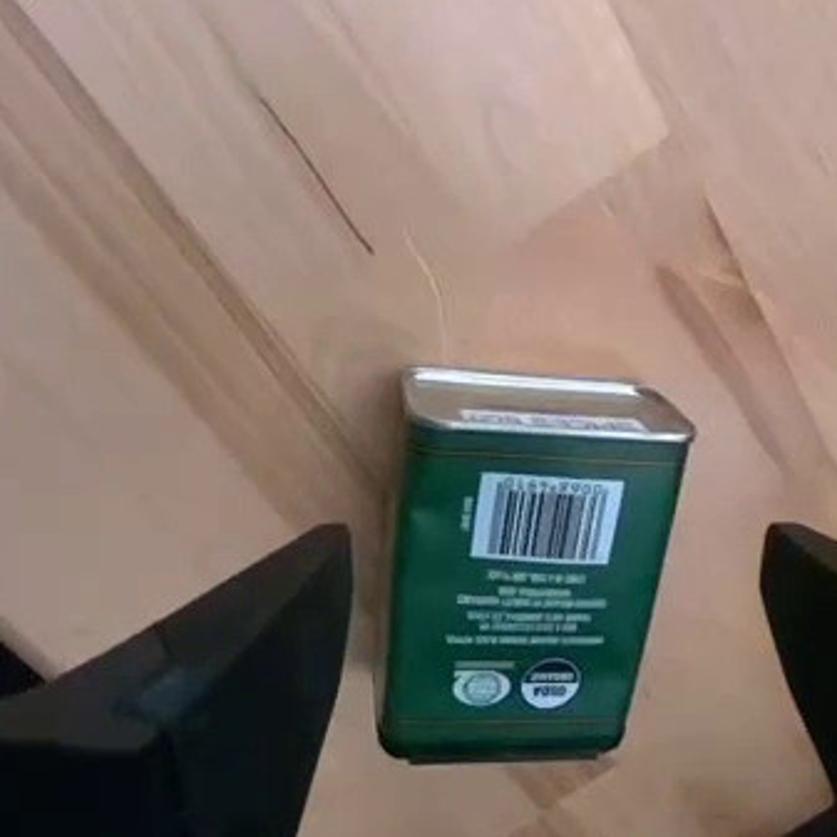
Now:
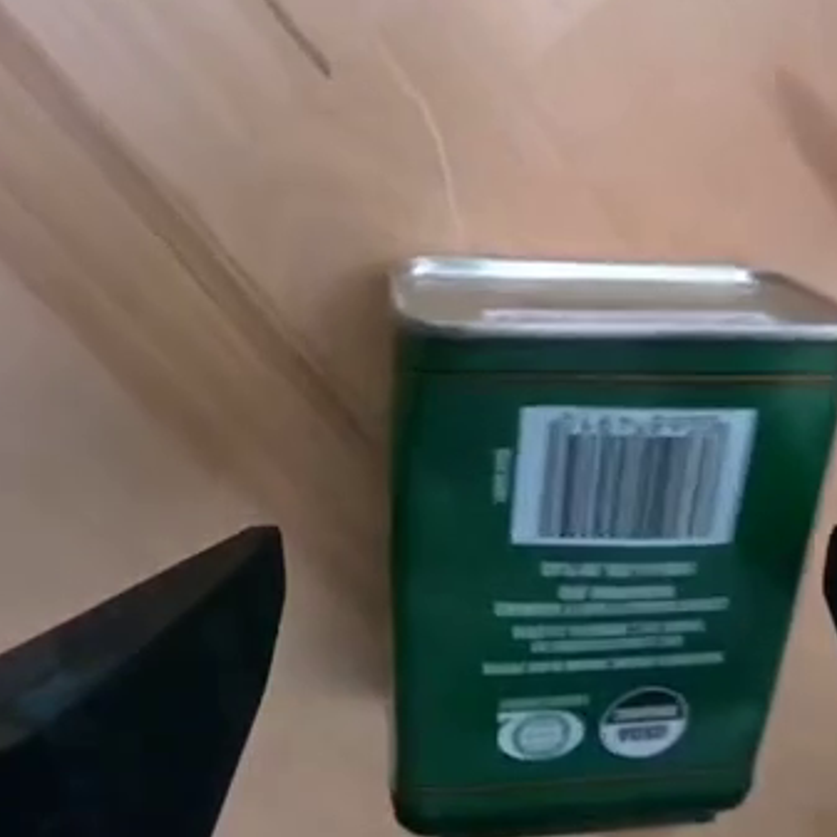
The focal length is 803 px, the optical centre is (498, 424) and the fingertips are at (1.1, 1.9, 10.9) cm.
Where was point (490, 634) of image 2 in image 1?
[452, 616]
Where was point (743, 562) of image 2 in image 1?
[616, 577]
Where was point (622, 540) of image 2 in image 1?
[539, 558]
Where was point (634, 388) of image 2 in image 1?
[551, 464]
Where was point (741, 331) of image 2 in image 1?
[616, 435]
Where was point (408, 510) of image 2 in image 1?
[405, 534]
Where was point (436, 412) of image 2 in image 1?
[428, 474]
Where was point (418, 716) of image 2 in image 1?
[401, 670]
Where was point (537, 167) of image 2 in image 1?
[500, 314]
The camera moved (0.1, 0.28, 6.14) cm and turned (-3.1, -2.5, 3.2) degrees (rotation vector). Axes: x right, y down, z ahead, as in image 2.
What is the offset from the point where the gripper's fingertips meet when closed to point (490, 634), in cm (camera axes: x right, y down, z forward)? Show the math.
Match in image 1: (452, 616)
Lens distortion: small
Without the rotation = (452, 616) rotated by (3.1, 2.5, -3.2) degrees = (497, 572)
Shift in y = 572 - 634 = -62 px
Pixels from centre = 572 - 424 = 148 px
Depth = (focal length * move down - pixels from centre * move ahead) / shift = (803 * 0.28 - 148 * 6.14) / (-62) = (224.84 - 908.72) / (-62) = -683.88 / (-62) = 11.0 cm
Right of the camera = (x - centre x) * depth / focal length = (490 - 498) * 11.0 / 803 = -0.1 cm
Down from the camera = (y - centre y) * depth / focal length = (634 - 424) * 11.0 / 803 = 2.9 cm
Offset = (right, down, depth) - fingertips = (-0.1, 2.9, 11.0) - (1.1, 1.9, 10.9) = (-1.2, 1.0, 0.1) cm
Would closing now pinch that exact spot? yes
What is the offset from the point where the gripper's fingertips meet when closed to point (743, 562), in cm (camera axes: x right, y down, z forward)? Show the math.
Match in image 1: (616, 577)
Lens distortion: small
Without the rotation = (616, 577) rotated by (3.1, 2.5, -3.2) degrees = (658, 526)
Shift in x = 658 - 743 = -85 px
Pixels from centre = 658 - 498 = 160 px
Depth = (focal length * move right - pixels from centre * move ahead) / shift = (803 * 0.1 - 160 * 6.14) / (-85) = (80.3 - 982.4) / (-85) = -902.1 / (-85) = 10.6 cm
Right of the camera = (x - centre x) * depth / focal length = (743 - 498) * 10.6 / 803 = 3.2 cm
Down from the camera = (y - centre y) * depth / focal length = (562 - 424) * 10.6 / 803 = 1.8 cm
Offset = (right, down, depth) - fingertips = (3.2, 1.8, 10.6) - (1.1, 1.9, 10.9) = (2.1, -0.1, -0.3) cm
Would closing now pinch that exact spot? maybe
